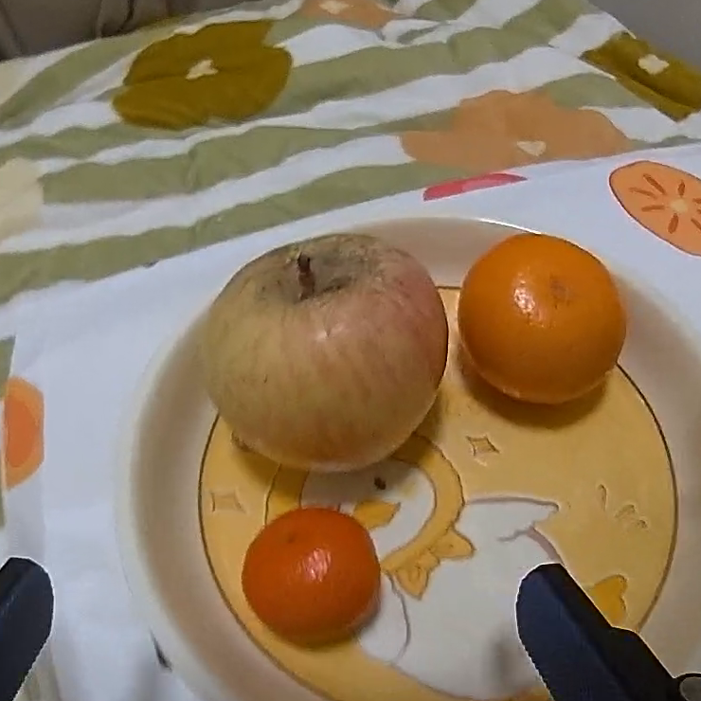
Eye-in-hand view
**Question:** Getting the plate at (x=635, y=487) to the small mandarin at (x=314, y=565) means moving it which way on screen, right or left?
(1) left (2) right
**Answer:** 1

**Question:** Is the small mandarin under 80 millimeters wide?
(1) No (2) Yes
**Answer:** 2

